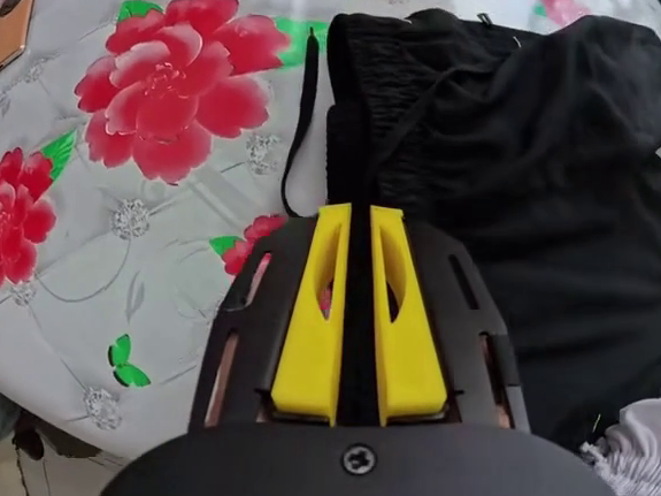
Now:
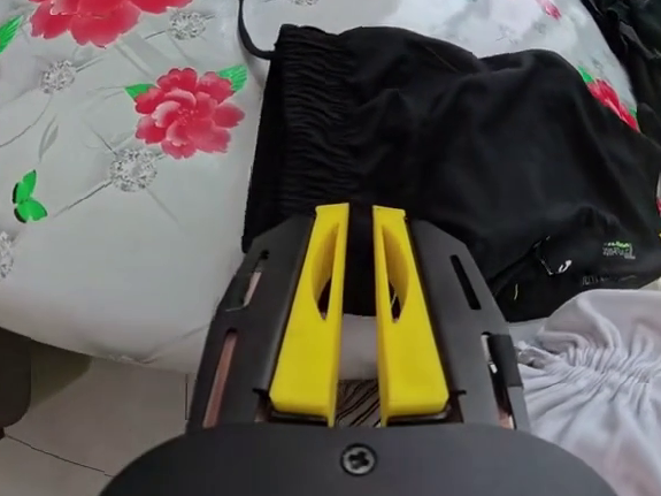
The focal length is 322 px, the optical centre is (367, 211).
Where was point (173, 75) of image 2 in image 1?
[259, 225]
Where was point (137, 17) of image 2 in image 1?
[208, 144]
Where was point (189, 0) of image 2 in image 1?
[264, 118]
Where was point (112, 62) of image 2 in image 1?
[188, 206]
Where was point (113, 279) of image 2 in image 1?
hidden
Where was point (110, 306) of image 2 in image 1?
hidden
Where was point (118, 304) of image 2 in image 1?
hidden
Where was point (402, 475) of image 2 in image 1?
on the gripper
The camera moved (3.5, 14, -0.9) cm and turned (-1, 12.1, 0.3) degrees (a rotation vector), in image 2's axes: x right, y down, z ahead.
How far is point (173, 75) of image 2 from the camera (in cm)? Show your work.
Match in image 1: (259, 225)
Lens distortion: too large to triangulate
Depth ≈ 26.4 cm
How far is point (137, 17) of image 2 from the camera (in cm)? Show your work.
Match in image 1: (208, 144)
Lens distortion: too large to triangulate
Depth ≈ 26.0 cm
